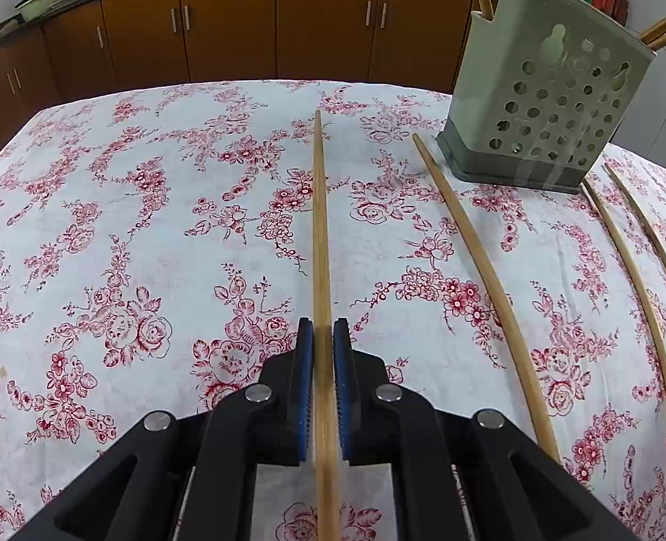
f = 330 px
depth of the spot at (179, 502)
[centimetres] 5.3 cm.
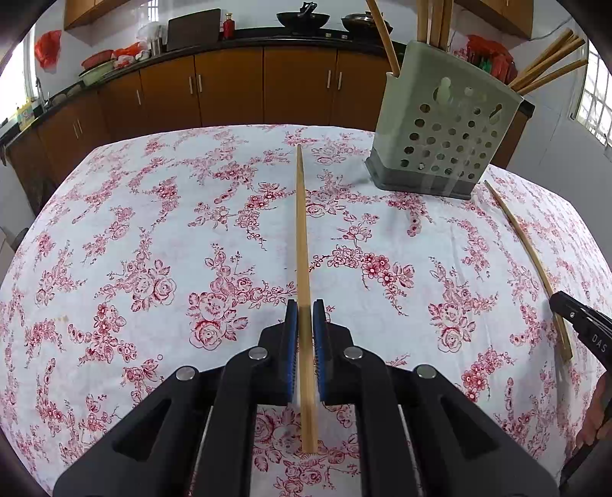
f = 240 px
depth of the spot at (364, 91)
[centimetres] 105.6 cm.
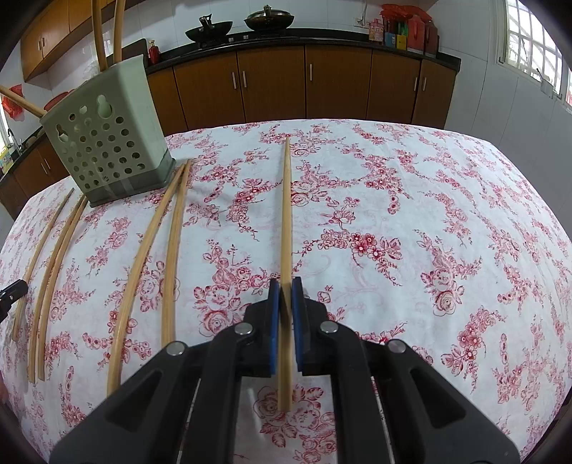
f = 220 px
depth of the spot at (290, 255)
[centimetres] 14.4 cm.
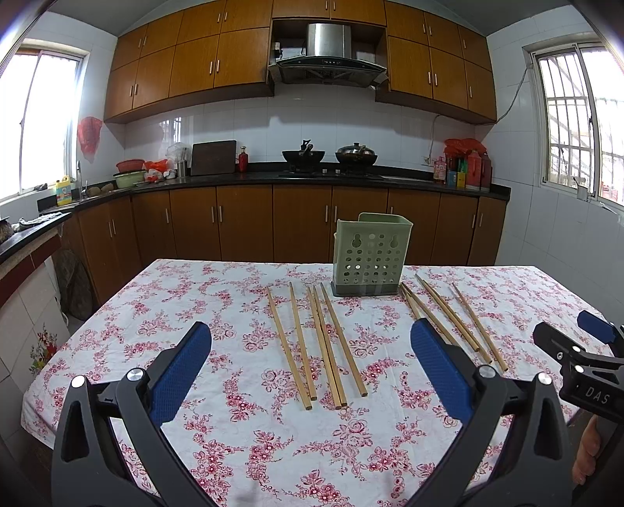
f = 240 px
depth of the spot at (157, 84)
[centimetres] 128.2 cm.
